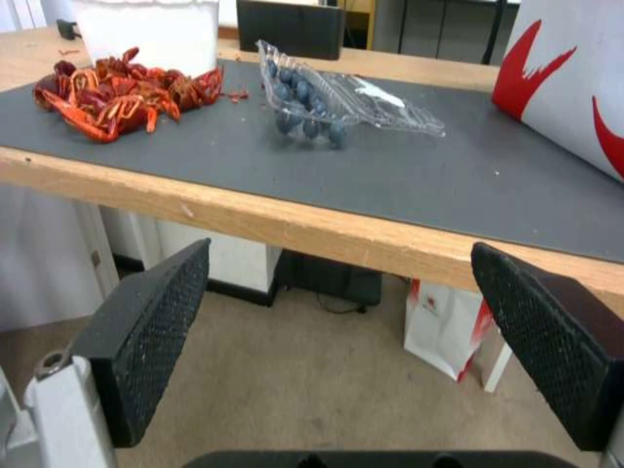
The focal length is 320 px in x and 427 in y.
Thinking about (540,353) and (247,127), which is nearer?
(540,353)

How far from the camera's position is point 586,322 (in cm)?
7.6

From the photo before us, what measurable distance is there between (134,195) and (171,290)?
0.231 meters

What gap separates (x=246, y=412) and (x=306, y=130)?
84.5 centimetres

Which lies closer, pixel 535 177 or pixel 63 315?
pixel 535 177

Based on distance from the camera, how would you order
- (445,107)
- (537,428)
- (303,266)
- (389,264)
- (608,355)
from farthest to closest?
(303,266), (537,428), (445,107), (389,264), (608,355)

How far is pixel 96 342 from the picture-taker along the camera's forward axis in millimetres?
72

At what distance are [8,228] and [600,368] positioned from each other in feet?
4.683

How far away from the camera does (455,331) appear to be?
1037mm

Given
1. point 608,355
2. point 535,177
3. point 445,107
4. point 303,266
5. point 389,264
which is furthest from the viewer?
point 303,266

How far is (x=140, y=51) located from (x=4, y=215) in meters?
0.942

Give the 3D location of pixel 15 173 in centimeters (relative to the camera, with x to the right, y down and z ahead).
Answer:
(-29.4, -4.9, 30.8)

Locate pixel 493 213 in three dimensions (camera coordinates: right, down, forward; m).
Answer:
(0.156, -0.017, 0.273)

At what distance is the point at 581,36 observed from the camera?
342mm

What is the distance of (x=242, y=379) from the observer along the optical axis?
1067 mm

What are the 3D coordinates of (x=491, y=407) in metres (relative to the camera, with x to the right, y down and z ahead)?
(0.588, 0.420, 1.043)

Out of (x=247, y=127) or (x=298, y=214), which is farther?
(x=247, y=127)

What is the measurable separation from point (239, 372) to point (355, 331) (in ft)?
1.467

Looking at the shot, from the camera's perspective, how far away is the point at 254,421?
3.196ft

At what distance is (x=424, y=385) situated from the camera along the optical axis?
1084 millimetres

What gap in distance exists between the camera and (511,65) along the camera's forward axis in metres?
0.456

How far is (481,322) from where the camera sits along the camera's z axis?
996mm

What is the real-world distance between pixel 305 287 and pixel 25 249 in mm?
992
